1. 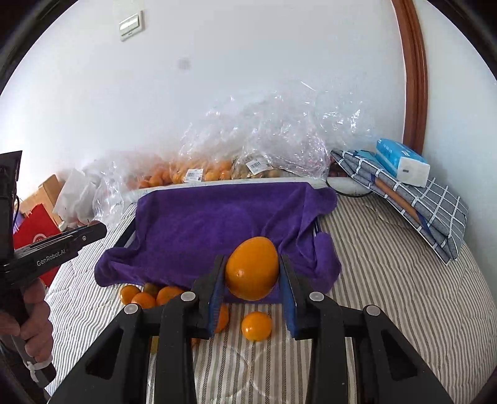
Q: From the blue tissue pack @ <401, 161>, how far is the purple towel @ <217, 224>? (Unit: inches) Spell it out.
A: fifteen inches
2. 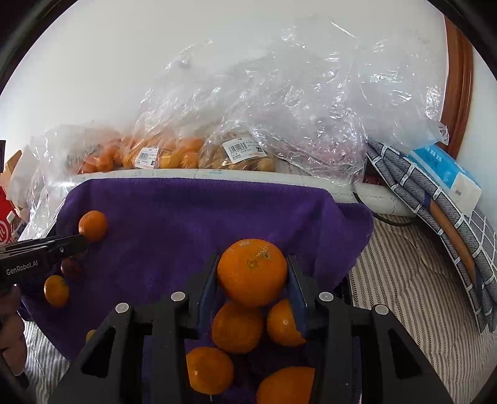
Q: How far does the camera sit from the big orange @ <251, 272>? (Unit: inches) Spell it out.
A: four inches
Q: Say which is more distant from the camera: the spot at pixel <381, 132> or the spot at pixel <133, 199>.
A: the spot at pixel <133, 199>
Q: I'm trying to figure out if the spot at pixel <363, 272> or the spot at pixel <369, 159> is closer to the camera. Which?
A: the spot at pixel <363, 272>
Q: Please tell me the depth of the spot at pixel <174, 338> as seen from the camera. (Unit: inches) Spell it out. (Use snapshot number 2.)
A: two inches
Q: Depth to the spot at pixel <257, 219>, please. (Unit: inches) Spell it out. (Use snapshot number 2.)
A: seven inches
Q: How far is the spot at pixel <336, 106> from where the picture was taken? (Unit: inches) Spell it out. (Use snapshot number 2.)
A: seven inches
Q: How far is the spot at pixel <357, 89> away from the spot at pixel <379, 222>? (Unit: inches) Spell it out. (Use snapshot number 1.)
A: fourteen inches
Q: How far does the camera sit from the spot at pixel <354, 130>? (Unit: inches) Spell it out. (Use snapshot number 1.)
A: ten inches
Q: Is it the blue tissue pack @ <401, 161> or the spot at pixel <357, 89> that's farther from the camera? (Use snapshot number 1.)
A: the spot at pixel <357, 89>
